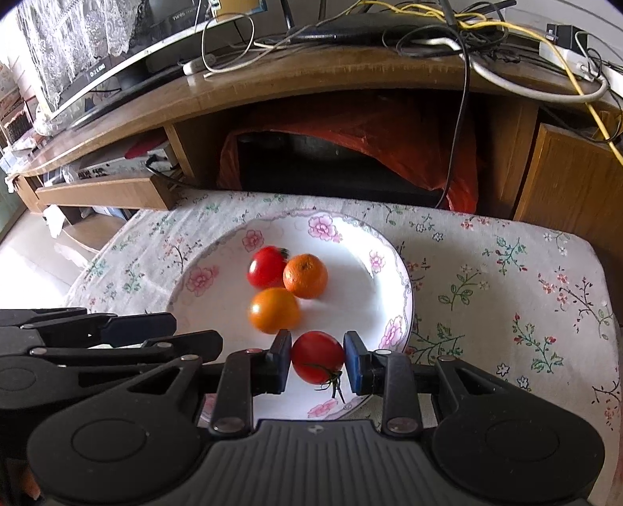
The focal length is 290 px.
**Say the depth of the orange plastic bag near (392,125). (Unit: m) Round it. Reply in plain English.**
In this image, the depth of the orange plastic bag near (392,125) is roughly 0.32 meters.

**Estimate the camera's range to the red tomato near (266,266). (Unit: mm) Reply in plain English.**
The red tomato near (266,266) lies at roughly 225 millimeters from the camera.

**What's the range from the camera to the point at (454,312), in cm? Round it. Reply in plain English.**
From where the picture was taken, the point at (454,312) is about 19 centimeters away.

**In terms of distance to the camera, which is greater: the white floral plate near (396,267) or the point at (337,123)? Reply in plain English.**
Between the white floral plate near (396,267) and the point at (337,123), the greater distance from the camera belongs to the point at (337,123).

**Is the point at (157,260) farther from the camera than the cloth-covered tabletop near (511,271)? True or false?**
true

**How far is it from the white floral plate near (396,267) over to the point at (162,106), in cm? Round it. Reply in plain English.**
The white floral plate near (396,267) and the point at (162,106) are 30 centimeters apart.

